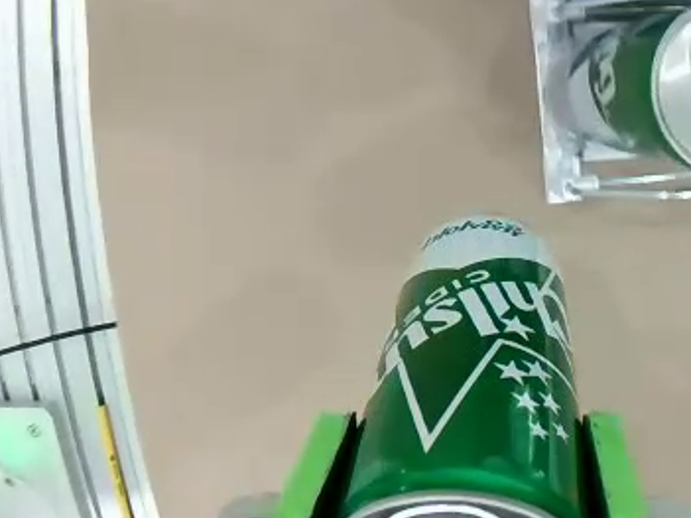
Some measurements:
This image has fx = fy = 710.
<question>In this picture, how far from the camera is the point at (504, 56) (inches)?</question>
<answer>12.4 inches</answer>
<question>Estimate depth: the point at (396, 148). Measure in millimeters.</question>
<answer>330 millimeters</answer>
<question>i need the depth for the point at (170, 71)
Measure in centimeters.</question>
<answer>33.1 centimeters</answer>
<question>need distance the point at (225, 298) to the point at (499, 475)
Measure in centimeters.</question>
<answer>26.6 centimeters</answer>
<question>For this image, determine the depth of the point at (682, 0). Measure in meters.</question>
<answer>0.296 meters</answer>
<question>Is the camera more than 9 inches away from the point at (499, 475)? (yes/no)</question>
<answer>No</answer>
